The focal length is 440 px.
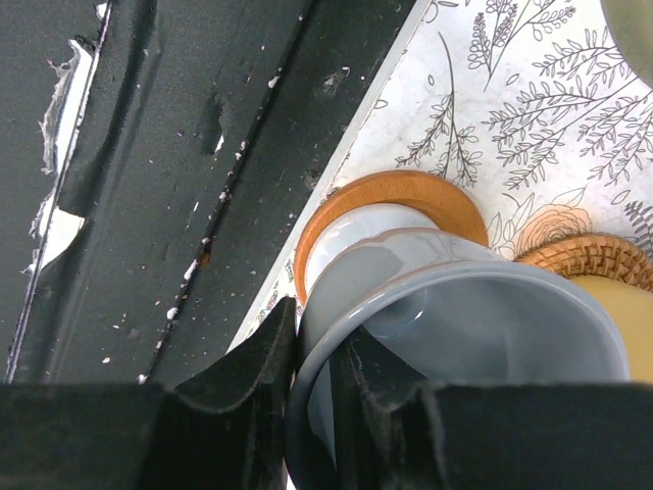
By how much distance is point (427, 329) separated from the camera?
0.170 m

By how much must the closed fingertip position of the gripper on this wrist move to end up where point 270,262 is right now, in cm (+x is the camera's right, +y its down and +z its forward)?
(-2.1, -1.2, 5.3)

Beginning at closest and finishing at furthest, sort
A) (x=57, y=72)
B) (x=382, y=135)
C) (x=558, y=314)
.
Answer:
(x=558, y=314)
(x=57, y=72)
(x=382, y=135)

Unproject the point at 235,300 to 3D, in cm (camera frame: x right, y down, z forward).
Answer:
(-4.3, 2.6, 20.8)

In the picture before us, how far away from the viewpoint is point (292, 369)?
0.349ft

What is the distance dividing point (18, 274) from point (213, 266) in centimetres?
8.1

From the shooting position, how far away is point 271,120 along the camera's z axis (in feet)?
0.566

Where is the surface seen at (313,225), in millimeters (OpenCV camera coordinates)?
(-6, -9, 192)

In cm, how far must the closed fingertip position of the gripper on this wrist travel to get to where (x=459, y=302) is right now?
5.6

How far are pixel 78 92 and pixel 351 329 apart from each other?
0.130 m

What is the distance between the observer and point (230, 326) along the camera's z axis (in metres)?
0.214

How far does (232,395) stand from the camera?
2.70 inches

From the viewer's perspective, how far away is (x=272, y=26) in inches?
6.14

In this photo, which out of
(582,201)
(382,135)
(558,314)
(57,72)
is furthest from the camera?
(582,201)

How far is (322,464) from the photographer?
0.112m

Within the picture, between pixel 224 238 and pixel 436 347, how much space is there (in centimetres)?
9.9

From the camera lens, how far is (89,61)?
0.492ft

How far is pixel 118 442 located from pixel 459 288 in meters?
0.148

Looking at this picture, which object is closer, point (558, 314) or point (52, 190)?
point (558, 314)

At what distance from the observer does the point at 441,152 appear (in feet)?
0.614

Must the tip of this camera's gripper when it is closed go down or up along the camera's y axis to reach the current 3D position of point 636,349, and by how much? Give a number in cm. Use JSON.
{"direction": "down", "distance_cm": 1.9}

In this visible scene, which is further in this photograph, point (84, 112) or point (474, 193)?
point (474, 193)

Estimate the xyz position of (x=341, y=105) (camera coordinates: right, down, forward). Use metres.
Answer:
(0.006, -0.055, 0.174)

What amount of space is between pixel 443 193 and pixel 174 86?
11.6 cm

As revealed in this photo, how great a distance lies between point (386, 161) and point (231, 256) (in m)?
0.080

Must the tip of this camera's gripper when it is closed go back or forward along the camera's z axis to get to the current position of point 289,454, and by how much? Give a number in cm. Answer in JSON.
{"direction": "back", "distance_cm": 4.6}

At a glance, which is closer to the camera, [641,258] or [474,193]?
[474,193]
